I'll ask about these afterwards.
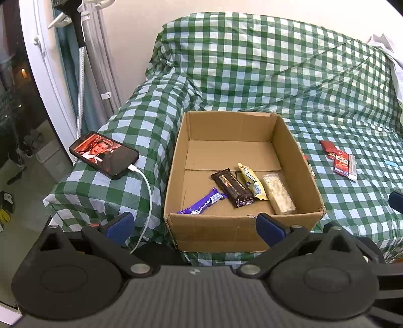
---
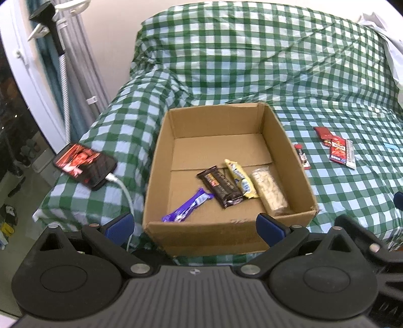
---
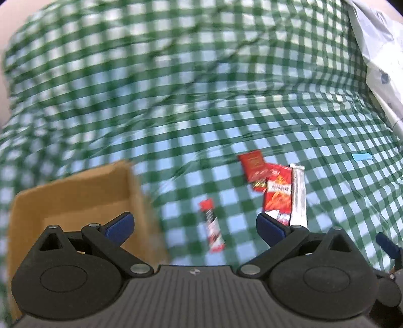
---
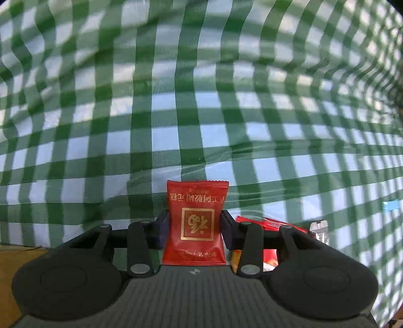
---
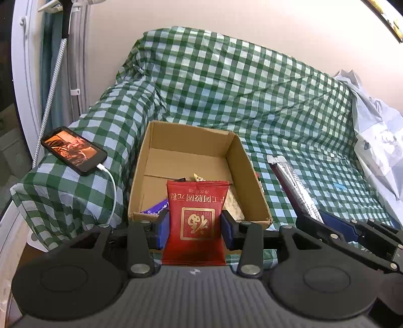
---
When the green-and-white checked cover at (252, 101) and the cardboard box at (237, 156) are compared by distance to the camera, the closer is the cardboard box.
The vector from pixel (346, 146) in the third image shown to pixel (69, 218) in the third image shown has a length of 0.732 m.
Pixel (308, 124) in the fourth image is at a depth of 0.250 m.
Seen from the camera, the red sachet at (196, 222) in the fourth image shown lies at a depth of 0.143 m.
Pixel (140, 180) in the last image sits 0.448 m from the camera.
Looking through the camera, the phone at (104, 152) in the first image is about 0.333 m away.
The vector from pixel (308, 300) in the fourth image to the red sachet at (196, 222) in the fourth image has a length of 0.111 m.
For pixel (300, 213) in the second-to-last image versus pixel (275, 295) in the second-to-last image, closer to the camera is pixel (275, 295) in the second-to-last image.
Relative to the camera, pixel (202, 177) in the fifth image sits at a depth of 0.549 m.
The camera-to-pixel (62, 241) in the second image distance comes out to 0.067 m.
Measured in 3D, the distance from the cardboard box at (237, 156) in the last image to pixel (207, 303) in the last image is 0.536 m.
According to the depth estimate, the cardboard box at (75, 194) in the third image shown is 0.292 m from the camera.
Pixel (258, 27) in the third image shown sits 0.387 m from the camera.
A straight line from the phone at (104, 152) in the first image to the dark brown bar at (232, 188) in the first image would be 0.284 m long.
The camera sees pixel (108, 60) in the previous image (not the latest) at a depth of 0.204 m.
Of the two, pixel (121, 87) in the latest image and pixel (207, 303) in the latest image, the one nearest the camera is pixel (207, 303) in the latest image.
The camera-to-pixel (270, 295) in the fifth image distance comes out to 0.045 m.
